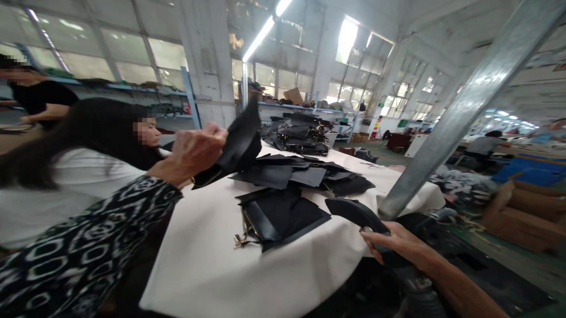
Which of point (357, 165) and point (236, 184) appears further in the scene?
point (357, 165)

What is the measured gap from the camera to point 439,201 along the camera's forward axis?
73.4cm

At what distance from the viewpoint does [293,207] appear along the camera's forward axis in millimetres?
468

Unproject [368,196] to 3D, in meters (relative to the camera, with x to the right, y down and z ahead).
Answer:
(0.350, 0.201, 0.530)

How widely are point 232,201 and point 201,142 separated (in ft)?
1.242

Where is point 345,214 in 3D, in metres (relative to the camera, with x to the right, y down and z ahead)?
(0.143, 0.167, 0.300)

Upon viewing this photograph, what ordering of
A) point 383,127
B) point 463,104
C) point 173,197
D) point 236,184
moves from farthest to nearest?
point 383,127, point 236,184, point 463,104, point 173,197

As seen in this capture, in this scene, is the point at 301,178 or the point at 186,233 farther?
the point at 301,178

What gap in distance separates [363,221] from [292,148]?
1.029 meters

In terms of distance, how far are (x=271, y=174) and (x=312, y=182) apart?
18.3 cm

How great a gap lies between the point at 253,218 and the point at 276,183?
0.184 metres

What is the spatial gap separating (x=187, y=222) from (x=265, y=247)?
24.3cm

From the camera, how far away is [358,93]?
5007 mm

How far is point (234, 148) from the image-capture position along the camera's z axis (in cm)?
34.5

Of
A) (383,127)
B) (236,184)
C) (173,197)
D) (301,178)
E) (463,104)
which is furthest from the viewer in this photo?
(383,127)

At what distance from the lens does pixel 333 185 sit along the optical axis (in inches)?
22.27

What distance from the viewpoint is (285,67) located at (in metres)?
3.172

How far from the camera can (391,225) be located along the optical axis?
0.790 ft

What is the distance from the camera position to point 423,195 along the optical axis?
621mm

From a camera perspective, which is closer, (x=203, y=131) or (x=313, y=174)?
(x=203, y=131)

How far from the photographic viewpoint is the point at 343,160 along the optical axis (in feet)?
3.446

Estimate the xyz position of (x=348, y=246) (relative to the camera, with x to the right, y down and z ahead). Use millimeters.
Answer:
(196, 345, 386)

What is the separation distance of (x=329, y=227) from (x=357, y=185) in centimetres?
29.6
